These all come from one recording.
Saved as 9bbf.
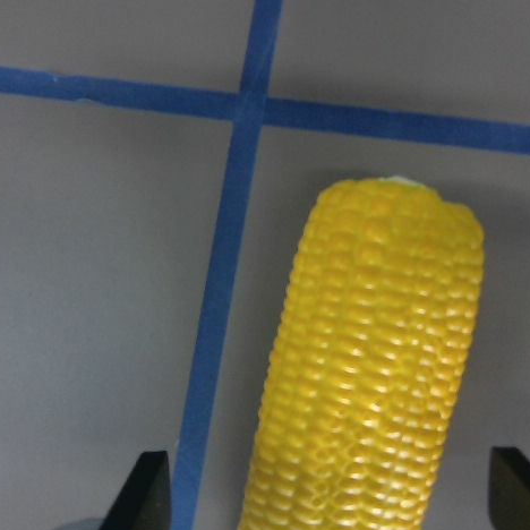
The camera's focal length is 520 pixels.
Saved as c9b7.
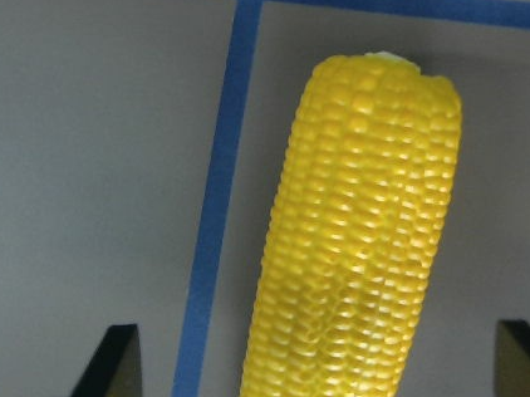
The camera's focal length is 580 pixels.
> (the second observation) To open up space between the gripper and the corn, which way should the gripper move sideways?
left
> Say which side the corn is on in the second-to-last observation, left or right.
right
